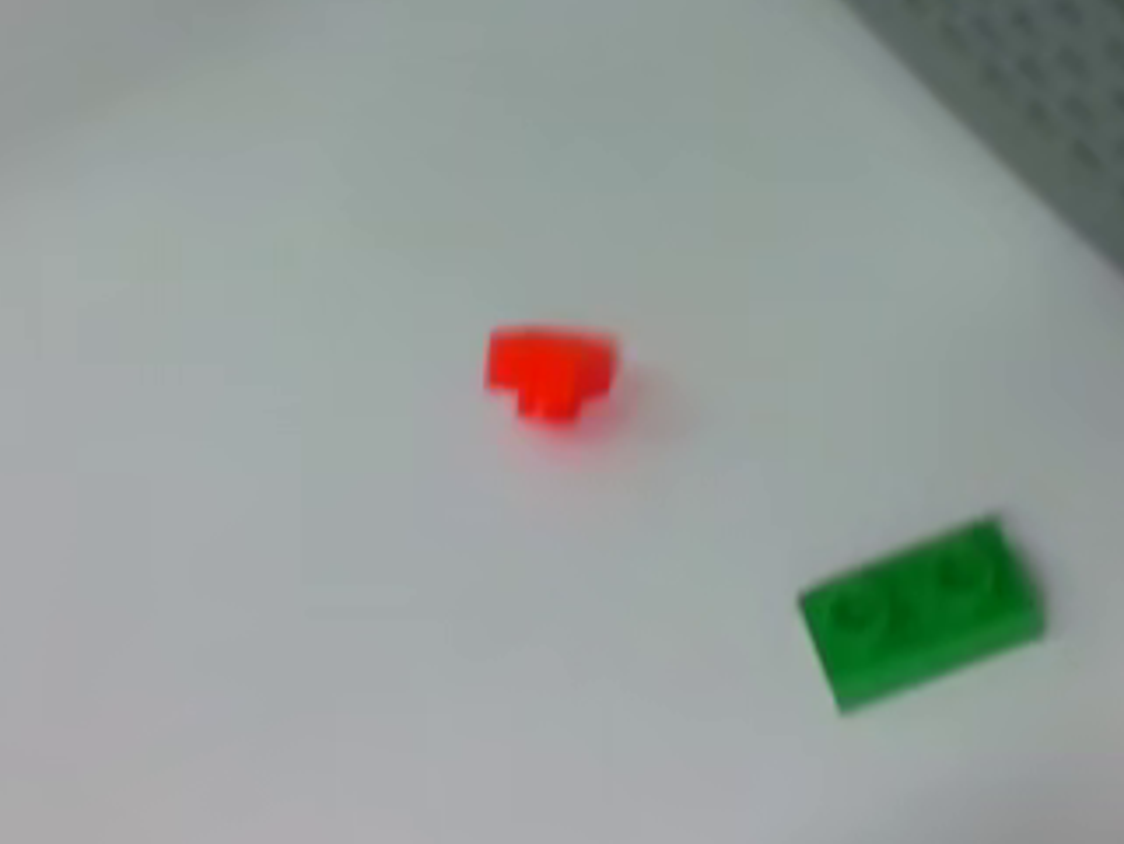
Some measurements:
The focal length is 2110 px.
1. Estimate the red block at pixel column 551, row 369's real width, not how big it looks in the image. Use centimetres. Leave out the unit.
1.4
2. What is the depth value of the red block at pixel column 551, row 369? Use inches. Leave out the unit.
13.3
